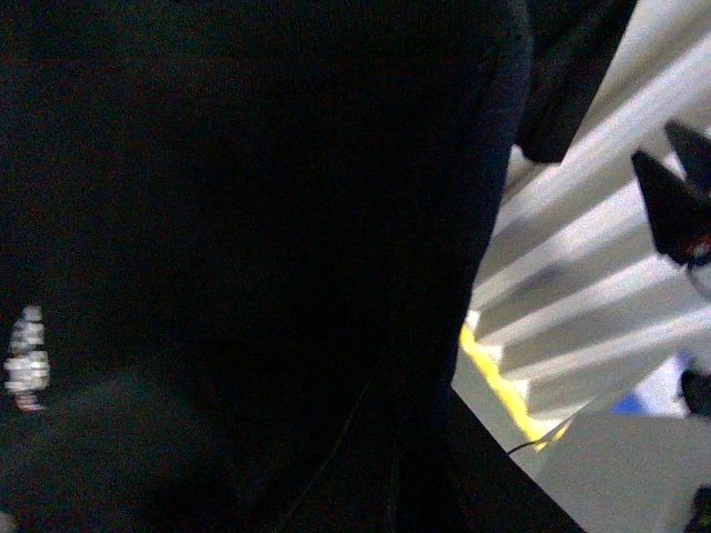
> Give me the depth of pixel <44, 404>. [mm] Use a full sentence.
In this image, the depth of pixel <44, 404> is roughly 157 mm.
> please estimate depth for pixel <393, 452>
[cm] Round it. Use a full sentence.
Relative to the camera, pixel <393, 452> sits at a depth of 7 cm.
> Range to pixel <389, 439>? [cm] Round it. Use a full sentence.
The z-distance from the camera to pixel <389, 439> is 7 cm.
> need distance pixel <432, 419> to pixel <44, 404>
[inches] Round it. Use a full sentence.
The distance separating pixel <432, 419> and pixel <44, 404> is roughly 6 in.
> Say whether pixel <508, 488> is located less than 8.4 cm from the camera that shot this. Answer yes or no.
Yes.
